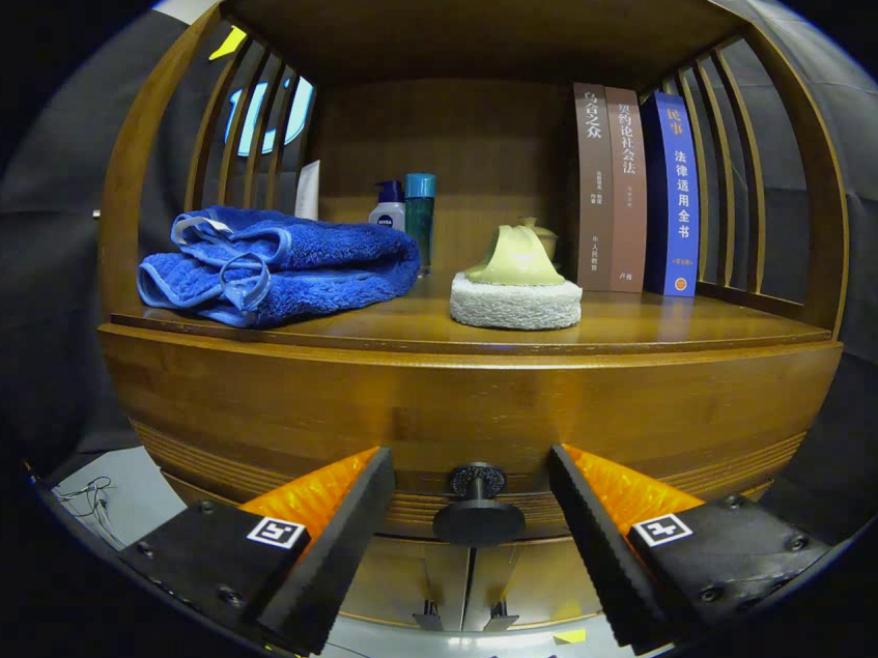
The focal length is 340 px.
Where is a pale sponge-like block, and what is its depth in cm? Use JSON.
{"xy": [491, 306], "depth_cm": 16.4}
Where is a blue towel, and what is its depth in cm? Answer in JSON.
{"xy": [265, 269], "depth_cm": 13.2}
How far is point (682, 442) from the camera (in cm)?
13.8
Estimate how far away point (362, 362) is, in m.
0.129
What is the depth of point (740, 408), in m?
0.137
